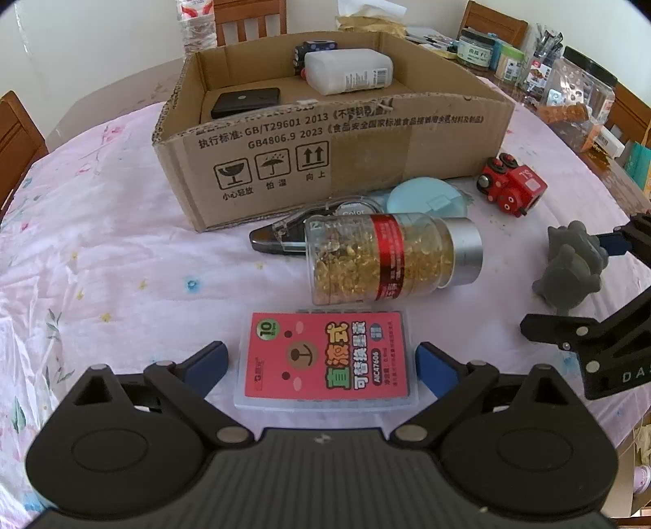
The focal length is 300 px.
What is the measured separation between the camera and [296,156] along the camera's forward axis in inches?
6.51

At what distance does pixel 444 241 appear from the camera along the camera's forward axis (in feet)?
0.46

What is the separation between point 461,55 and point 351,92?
0.37 meters

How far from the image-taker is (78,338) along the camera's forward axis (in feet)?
0.48

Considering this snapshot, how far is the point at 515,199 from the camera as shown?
7.47 inches

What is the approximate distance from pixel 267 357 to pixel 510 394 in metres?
0.10

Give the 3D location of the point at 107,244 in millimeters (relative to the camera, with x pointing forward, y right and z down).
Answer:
(185, -160, -22)

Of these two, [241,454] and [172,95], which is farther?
[172,95]

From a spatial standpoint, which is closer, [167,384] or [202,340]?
[167,384]

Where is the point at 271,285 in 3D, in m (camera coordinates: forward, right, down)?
(0.171, -0.029, 0.007)

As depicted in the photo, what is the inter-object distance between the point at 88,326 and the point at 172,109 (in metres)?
0.15

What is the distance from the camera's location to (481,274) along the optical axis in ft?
0.58

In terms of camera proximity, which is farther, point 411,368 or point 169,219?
point 169,219

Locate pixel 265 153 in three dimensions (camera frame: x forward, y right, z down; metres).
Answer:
(0.157, -0.032, -0.066)

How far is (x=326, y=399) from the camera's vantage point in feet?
0.42

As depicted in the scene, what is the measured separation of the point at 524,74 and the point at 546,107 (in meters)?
0.16

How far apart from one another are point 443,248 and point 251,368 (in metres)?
0.11

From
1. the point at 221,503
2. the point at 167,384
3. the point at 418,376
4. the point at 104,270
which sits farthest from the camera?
the point at 104,270

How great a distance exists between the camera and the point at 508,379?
0.08 meters

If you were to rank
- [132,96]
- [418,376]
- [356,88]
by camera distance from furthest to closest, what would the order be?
[132,96] → [356,88] → [418,376]

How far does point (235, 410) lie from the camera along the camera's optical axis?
13.0 centimetres

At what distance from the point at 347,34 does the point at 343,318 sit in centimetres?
35.7

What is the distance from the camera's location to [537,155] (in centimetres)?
26.3
